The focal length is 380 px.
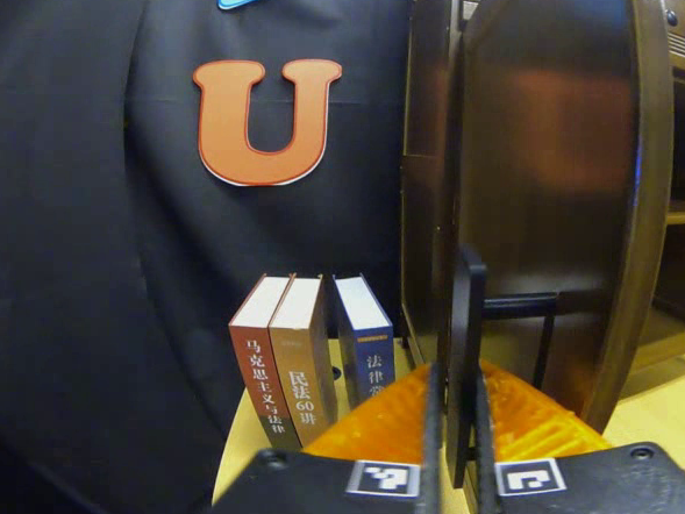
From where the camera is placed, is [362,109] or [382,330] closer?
[382,330]

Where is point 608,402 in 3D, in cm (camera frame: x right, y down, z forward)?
(9.9, 7.4, 11.2)

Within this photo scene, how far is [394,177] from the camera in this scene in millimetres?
762

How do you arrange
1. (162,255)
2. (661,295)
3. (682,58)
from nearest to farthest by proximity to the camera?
(682,58)
(661,295)
(162,255)

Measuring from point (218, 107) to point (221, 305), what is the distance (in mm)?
484

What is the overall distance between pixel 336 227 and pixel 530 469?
2.424 feet

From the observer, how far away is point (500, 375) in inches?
4.87

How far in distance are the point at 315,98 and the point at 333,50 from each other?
0.129 meters

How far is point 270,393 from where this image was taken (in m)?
0.365

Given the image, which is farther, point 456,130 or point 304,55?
point 304,55

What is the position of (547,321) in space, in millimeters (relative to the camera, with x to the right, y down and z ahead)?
(87, 35, 144)

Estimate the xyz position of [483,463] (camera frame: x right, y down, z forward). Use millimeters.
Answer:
(28, 58, 72)

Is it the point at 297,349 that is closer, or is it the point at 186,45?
the point at 297,349

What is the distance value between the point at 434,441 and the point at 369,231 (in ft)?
2.357

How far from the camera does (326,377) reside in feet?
1.406

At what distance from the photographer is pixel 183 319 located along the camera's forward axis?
836mm

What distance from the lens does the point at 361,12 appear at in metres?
0.659

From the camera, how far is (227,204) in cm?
76.6

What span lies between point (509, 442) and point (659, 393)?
0.622m

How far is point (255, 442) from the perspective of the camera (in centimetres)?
45.6

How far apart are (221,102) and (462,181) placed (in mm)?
615

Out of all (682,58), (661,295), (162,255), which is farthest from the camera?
(162,255)

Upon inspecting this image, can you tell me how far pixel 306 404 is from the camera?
372 mm
